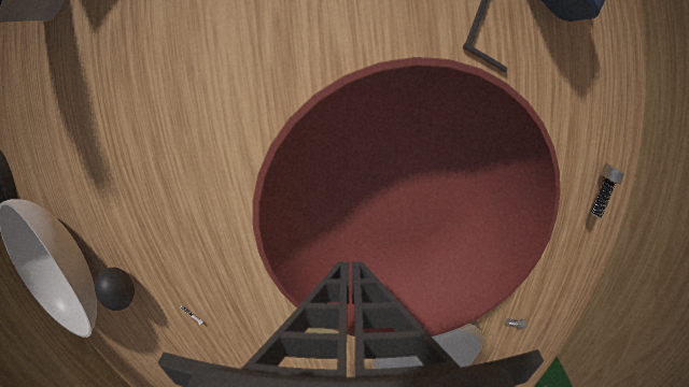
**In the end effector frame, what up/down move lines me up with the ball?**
Roughly 5.4cm down.

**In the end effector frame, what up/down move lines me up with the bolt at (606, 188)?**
Roughly 3.2cm up.

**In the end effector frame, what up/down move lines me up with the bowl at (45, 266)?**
Roughly 7.2cm down.

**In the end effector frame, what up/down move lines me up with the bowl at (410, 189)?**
Roughly 2.6cm up.

